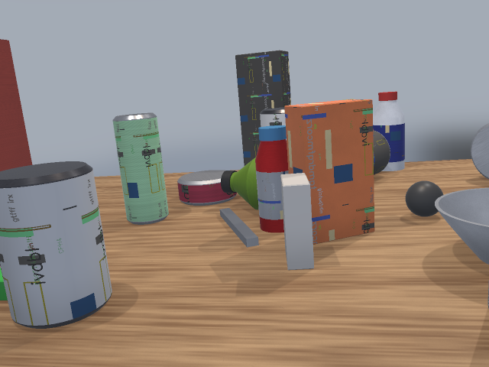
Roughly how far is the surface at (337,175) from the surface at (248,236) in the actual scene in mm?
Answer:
107
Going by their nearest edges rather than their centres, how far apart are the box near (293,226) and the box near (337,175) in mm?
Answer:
9
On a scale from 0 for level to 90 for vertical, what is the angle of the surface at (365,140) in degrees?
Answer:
90
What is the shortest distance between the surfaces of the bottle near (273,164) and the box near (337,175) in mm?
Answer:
11
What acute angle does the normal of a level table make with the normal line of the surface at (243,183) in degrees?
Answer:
82
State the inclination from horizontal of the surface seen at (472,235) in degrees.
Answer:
53
